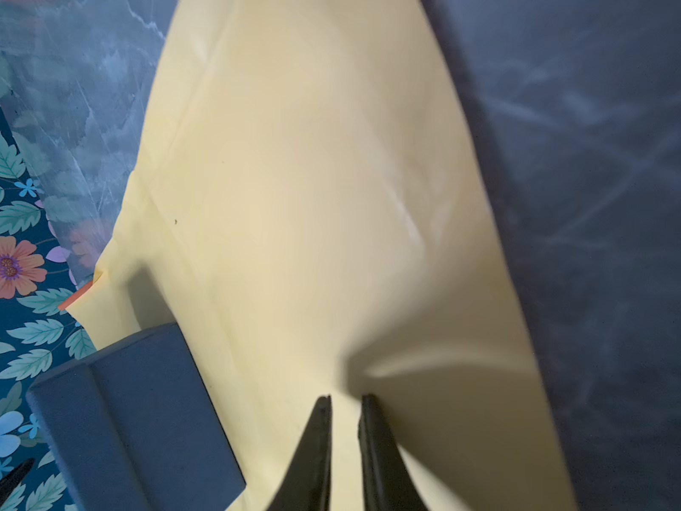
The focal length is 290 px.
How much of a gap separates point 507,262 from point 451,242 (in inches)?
0.43

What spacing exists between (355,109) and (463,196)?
1.15 inches

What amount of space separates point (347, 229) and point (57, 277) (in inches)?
29.65

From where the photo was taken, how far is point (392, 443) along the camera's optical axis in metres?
0.073

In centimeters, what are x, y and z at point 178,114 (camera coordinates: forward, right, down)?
(11.3, -6.4, -5.3)

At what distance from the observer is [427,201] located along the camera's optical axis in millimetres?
60

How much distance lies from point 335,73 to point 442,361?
69mm

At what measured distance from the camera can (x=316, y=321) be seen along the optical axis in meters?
0.096

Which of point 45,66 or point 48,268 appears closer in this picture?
point 45,66

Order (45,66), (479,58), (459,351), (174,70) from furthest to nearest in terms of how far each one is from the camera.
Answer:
(45,66)
(174,70)
(459,351)
(479,58)

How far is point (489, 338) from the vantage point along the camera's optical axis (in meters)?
0.062

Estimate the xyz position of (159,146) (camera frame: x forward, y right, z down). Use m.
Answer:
(0.133, -0.084, -0.048)

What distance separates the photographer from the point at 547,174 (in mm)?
47

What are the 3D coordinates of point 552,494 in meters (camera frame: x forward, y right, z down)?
(0.064, 0.047, 0.050)

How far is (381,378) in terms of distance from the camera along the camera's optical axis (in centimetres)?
8.7

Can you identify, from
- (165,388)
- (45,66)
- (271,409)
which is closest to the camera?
(271,409)

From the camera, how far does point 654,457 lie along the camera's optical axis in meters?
0.050

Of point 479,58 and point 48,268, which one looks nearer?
point 479,58

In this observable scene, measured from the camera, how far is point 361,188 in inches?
2.68

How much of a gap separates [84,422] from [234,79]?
18.9cm

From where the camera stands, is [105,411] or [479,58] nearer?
[479,58]

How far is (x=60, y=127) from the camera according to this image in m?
0.251

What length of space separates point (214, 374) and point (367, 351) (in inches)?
5.30
